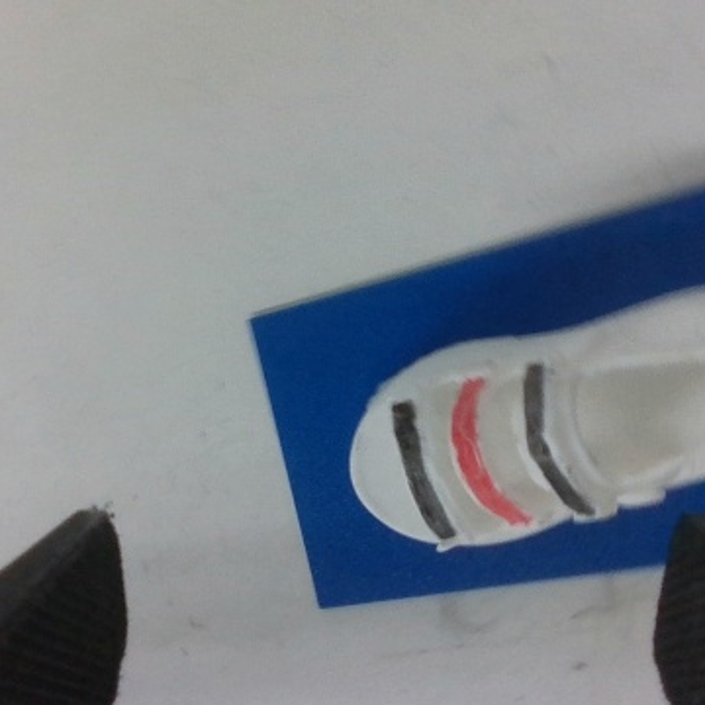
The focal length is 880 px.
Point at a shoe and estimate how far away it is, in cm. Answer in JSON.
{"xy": [531, 431], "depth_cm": 22.1}
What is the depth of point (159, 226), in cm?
29.7
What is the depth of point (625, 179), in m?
0.25
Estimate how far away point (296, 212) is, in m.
0.28
